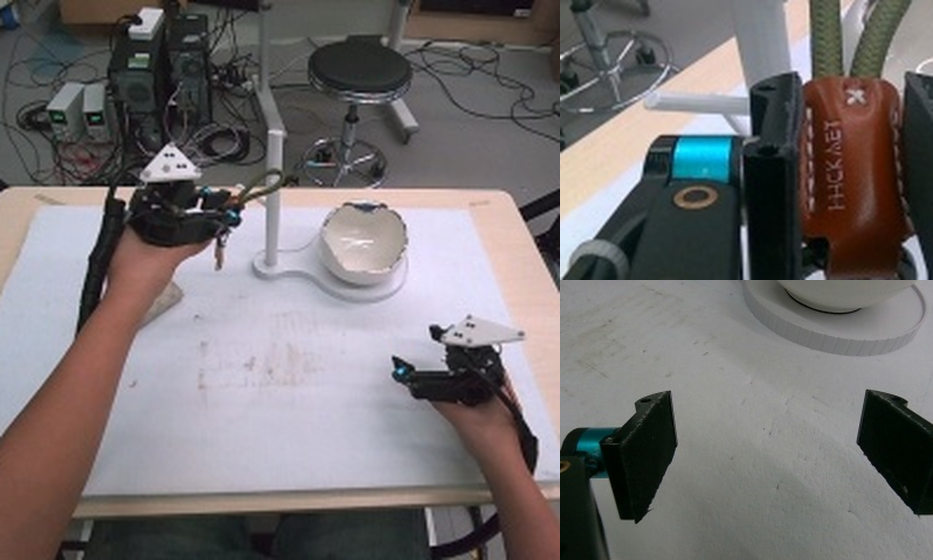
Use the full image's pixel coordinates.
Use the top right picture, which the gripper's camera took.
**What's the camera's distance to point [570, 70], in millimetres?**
1458 millimetres from the camera.

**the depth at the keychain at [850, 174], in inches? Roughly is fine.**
I'd estimate 4 inches.

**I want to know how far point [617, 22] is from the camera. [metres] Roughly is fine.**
About 1.70 metres.

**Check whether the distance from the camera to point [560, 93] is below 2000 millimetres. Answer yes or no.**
Yes.

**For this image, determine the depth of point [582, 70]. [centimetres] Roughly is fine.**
Estimated at 146 centimetres.

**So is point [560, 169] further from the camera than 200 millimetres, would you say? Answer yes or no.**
Yes.

